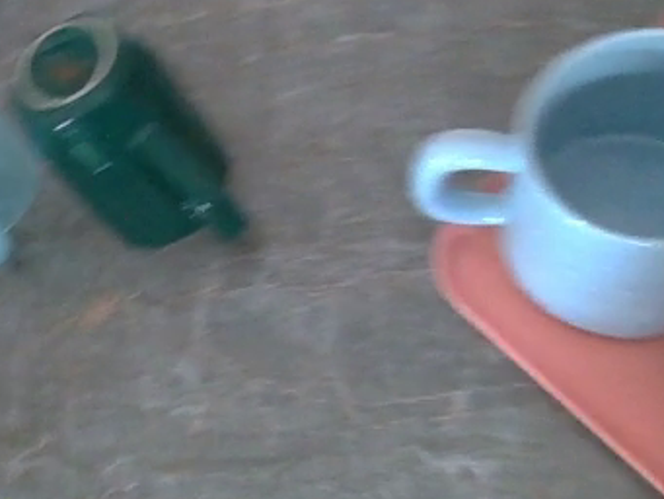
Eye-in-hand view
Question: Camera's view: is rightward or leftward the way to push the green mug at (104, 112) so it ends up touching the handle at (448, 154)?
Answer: Rightward

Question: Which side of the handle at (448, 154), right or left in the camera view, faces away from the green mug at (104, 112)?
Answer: Right

